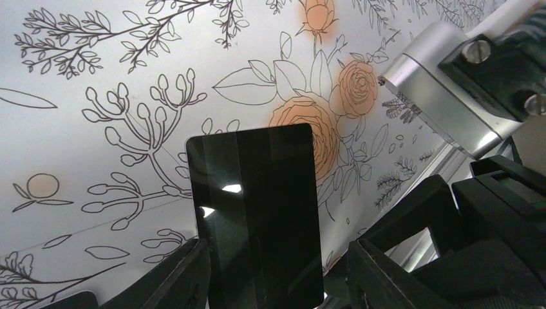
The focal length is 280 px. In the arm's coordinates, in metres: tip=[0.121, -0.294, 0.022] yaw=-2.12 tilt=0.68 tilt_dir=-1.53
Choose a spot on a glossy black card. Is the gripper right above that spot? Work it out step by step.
Glossy black card: at (253, 164)
Going straight down, the gripper lands at: (255, 239)
Gap right in the image ≈ 0.000 m
Gap up in the image ≈ 0.029 m
Image right, in the arm's axes = (cos(yaw), sin(yaw)) = (cos(-2.12), sin(-2.12)) = (-0.522, -0.853)
Image up, in the arm's axes = (-sin(yaw), cos(yaw)) = (0.853, -0.522)
Move = gap right × image right + gap up × image up = 0.000 × (-0.522, -0.853) + 0.029 × (0.853, -0.522) = (0.025, -0.015) m
New position = tip + move = (0.121, -0.294) + (0.025, -0.015) = (0.146, -0.309) m
Length of the move = √(0.025² + (-0.015)²) = 0.029 m
Lined up (within 0.02 m)? 0.029 ≥ 0.02, so no
